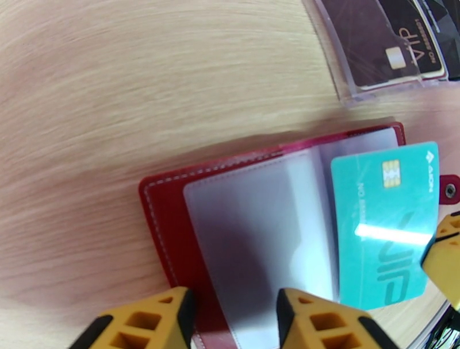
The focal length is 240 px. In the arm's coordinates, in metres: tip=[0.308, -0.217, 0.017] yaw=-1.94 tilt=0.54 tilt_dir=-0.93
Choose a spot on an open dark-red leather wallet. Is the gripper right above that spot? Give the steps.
Open dark-red leather wallet: at (166, 230)
Going straight down, the gripper lands at: (233, 292)
Gap right in the image ≈ -0.026 m
Gap up in the image ≈ 0.029 m
Image right, in the arm's axes = (cos(yaw), sin(yaw)) = (cos(-1.94), sin(-1.94)) = (-0.361, -0.933)
Image up, in the arm's axes = (-sin(yaw), cos(yaw)) = (0.933, -0.361)
Move = gap right × image right + gap up × image up = -0.026 × (-0.361, -0.933) + 0.029 × (0.933, -0.361) = (0.036, 0.014) m
Goal = tip + move = (0.308, -0.217) + (0.036, 0.014) = (0.344, -0.203) m
Distance to move = √(0.036² + 0.014²) = 0.039 m
Lined up (within 0.02 m)? 0.039 ≥ 0.02, so no
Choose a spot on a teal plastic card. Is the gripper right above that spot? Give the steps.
Teal plastic card: at (384, 230)
Going straight down, the gripper lands at: (233, 292)
Gap right in the image ≈ 0.063 m
Gap up in the image ≈ 0.026 m
Image right, in the arm's axes = (cos(yaw), sin(yaw)) = (cos(-1.94), sin(-1.94)) = (-0.361, -0.933)
Image up, in the arm's axes = (-sin(yaw), cos(yaw)) = (0.933, -0.361)
Move = gap right × image right + gap up × image up = 0.063 × (-0.361, -0.933) + 0.026 × (0.933, -0.361) = (0.002, -0.068) m
Goal = tip + move = (0.308, -0.217) + (0.002, -0.068) = (0.310, -0.285) m
Distance to move = √(0.002² + (-0.068)²) = 0.068 m
Lined up (within 0.02 m)? 0.068 ≥ 0.02, so no
